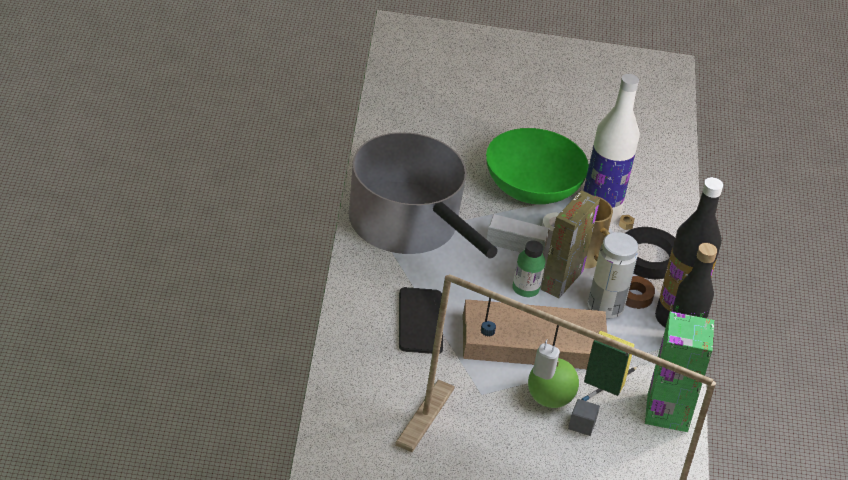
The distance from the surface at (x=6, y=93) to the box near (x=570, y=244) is 2.08 m.
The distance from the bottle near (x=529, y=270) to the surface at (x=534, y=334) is 0.13 m.
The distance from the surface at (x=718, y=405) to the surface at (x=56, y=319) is 1.48 m.
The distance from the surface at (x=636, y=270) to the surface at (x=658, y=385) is 0.37 m.
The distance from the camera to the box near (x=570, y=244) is 3.25 m.
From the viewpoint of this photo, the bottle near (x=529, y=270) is 3.29 m away.
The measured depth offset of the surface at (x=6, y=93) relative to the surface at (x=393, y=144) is 1.38 m.
